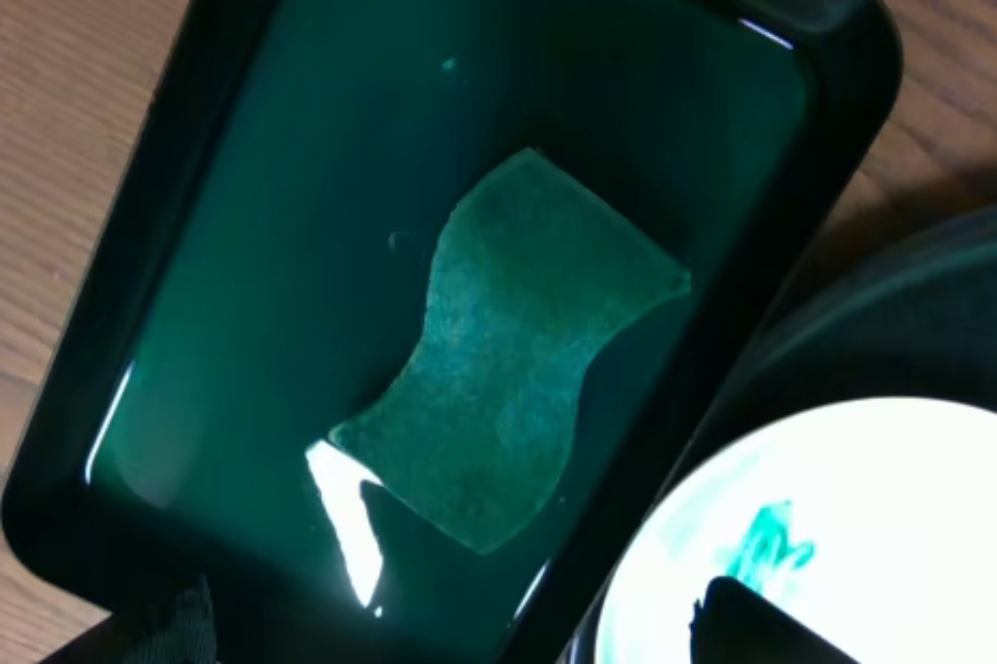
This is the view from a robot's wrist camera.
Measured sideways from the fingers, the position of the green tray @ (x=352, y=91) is 3 cm left.
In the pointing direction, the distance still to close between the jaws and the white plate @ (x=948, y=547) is 13 cm.
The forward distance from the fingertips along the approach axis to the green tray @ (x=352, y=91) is 18 cm.
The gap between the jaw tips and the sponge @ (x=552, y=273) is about 16 cm.
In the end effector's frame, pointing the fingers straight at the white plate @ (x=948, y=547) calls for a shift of 18 cm right and 10 cm down.
